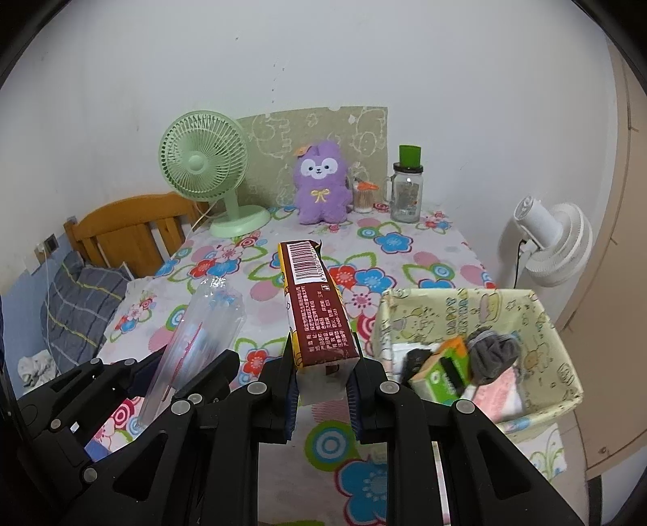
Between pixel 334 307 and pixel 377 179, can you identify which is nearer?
pixel 334 307

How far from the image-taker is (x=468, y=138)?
0.536 meters

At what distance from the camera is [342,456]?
20.0 centimetres

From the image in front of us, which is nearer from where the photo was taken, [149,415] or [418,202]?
[149,415]

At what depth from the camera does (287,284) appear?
10.7 centimetres

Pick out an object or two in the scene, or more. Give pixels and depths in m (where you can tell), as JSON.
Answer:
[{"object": "green packet", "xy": [438, 376], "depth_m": 0.185}, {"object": "purple plush toy", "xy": [321, 190], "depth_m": 0.562}, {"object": "green desk fan", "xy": [202, 162], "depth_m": 0.429}, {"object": "grey rolled sock", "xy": [491, 356], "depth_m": 0.191}, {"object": "pale yellow fabric basket", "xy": [566, 364]}, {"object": "flower-patterned bench", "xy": [364, 453], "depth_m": 0.200}]

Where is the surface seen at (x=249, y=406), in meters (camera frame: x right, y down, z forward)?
(-0.022, 0.040, 0.068)

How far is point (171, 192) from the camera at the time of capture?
0.678m

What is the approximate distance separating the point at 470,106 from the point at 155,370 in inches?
32.03

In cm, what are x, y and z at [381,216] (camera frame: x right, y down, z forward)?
(15.5, -15.7, 61.4)

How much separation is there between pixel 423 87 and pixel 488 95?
0.670 feet

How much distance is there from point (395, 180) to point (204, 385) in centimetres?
56.3

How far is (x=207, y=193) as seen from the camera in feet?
1.618

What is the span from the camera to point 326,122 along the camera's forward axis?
0.569 meters

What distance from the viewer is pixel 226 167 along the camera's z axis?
455mm

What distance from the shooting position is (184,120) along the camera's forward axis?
38.2 centimetres

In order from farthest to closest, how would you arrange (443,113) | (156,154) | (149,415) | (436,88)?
1. (156,154)
2. (443,113)
3. (436,88)
4. (149,415)

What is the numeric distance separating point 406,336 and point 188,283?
40.6 centimetres
